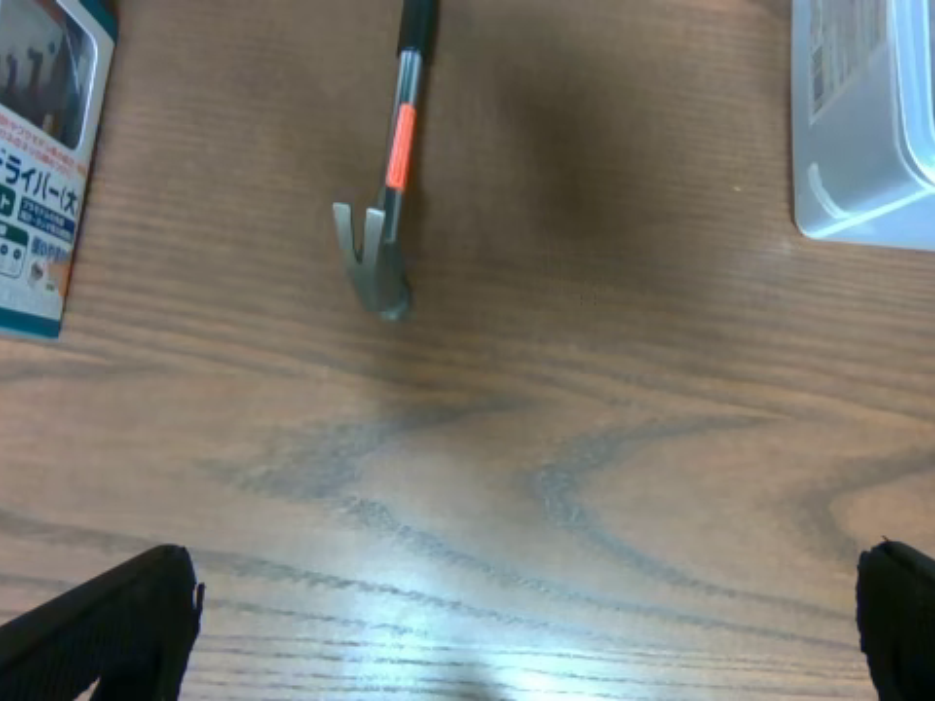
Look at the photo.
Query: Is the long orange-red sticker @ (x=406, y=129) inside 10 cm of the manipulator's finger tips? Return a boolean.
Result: false
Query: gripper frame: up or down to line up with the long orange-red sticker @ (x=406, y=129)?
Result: up
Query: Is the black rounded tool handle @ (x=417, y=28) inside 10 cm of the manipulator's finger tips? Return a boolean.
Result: false
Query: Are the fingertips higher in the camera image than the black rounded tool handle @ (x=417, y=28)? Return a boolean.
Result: false
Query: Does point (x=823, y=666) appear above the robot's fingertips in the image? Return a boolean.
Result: false
